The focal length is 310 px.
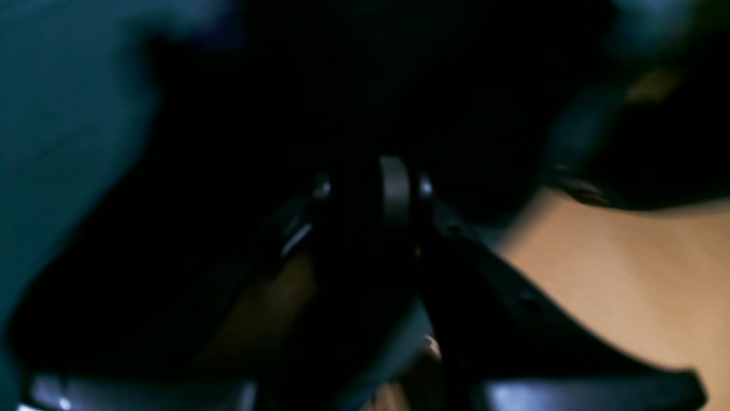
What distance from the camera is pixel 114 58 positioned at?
17.6 cm

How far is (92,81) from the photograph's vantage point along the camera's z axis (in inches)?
6.87

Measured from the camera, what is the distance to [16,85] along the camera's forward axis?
6.75 inches

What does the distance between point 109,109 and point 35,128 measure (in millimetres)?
41

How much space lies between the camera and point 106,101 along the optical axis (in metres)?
0.175

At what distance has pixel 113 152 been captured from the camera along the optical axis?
0.568 feet

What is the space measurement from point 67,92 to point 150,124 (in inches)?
2.14

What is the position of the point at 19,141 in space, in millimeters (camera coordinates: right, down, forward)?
(-198, -38, 169)

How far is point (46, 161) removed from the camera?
0.557 ft

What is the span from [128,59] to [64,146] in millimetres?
61

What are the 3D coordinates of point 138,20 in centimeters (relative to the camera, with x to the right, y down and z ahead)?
(-13.4, -10.8, 17.6)

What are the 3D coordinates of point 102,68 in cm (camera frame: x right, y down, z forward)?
(-15.4, -8.1, 17.5)

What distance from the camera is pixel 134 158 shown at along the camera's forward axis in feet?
0.555

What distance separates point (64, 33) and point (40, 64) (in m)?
0.022

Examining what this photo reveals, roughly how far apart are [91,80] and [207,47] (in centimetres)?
7.3

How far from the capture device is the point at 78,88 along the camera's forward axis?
0.174 m

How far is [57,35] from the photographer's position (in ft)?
0.572
